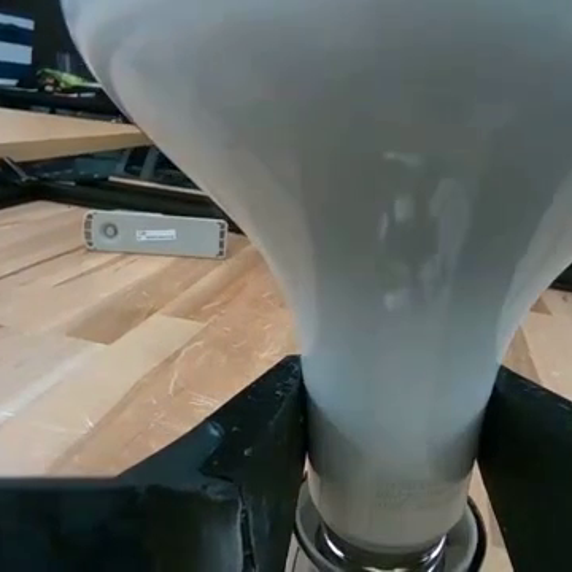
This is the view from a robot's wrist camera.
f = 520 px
In this image, is the lightbulb at (x=434, y=207) less than 4 in from the tips of the fingers? (Y/N)
Y
